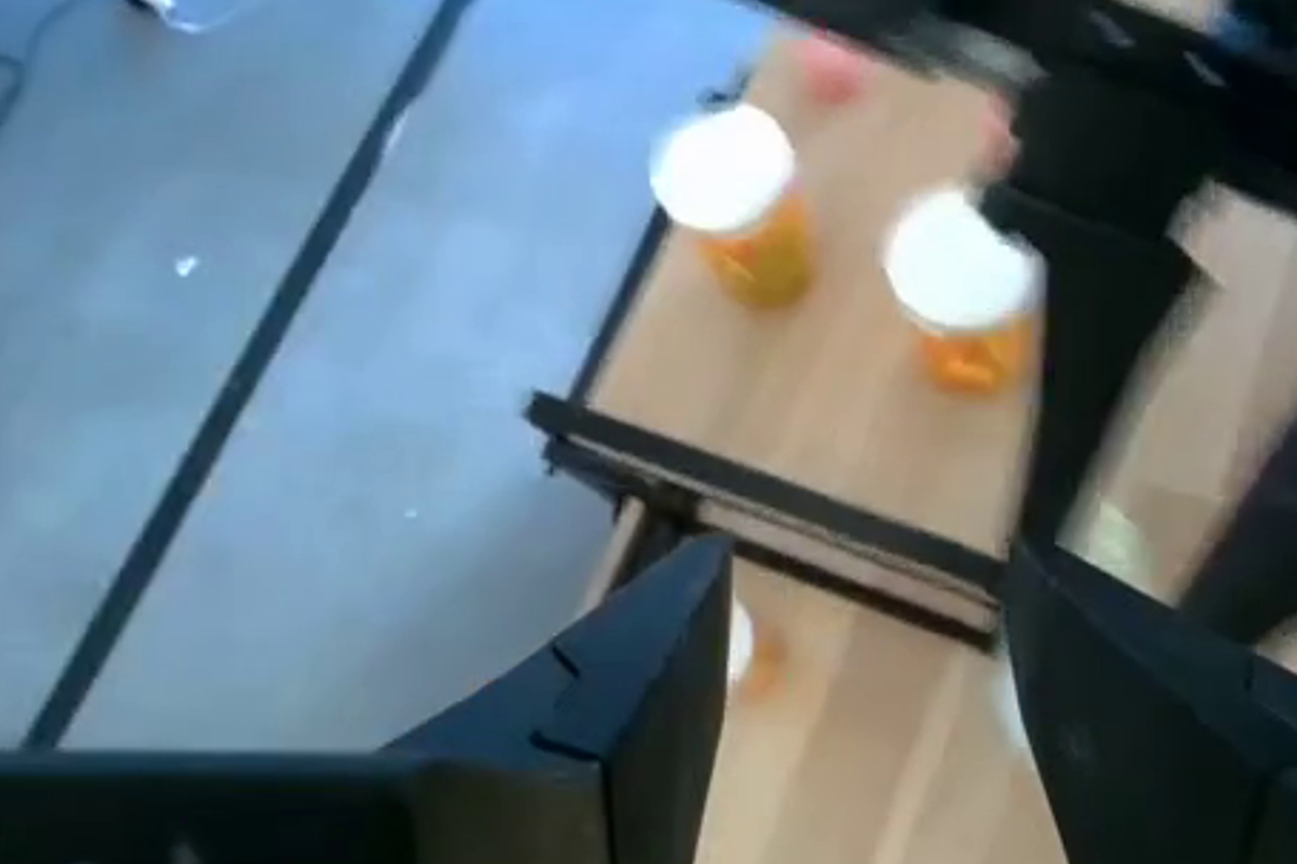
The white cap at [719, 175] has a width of 5 cm.
